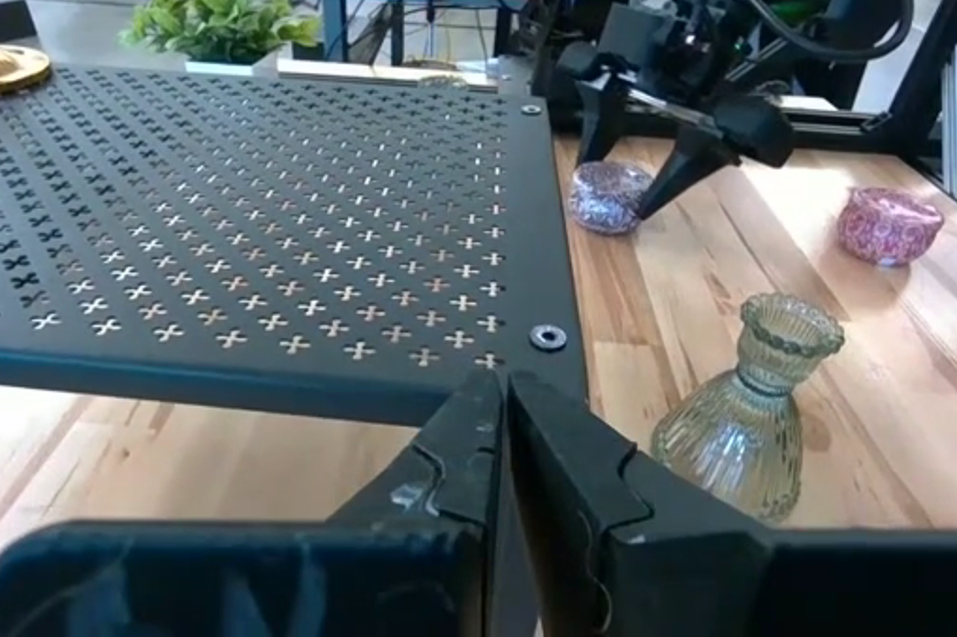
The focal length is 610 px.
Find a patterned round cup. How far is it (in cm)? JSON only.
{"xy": [890, 224], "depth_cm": 45.1}
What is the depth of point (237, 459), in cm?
29.1
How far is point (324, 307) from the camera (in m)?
0.167
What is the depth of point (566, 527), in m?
0.072
